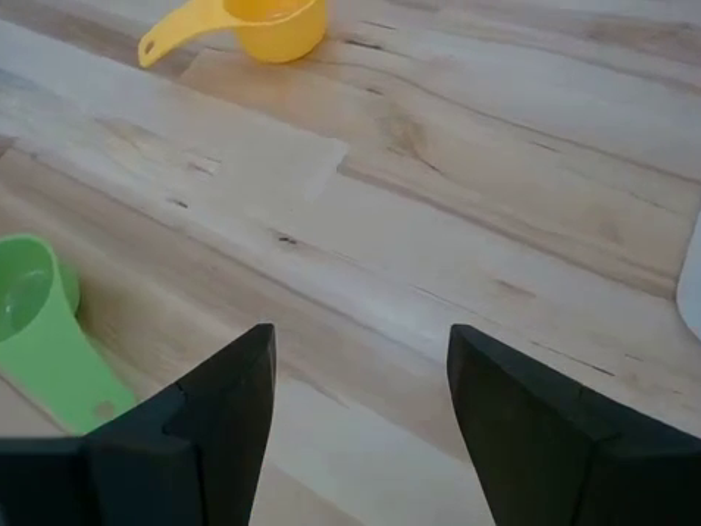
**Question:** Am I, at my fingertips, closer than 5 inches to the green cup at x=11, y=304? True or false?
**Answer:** False

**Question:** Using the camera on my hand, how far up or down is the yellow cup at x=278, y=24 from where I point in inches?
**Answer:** Up by 3.7 inches

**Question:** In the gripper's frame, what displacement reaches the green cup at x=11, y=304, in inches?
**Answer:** Left by 7.6 inches, down by 2.5 inches, forward by 6.2 inches

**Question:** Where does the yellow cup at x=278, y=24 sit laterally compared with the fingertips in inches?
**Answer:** Left by 1.5 inches

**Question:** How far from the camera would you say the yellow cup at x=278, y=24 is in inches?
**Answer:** Approx. 11.9 inches

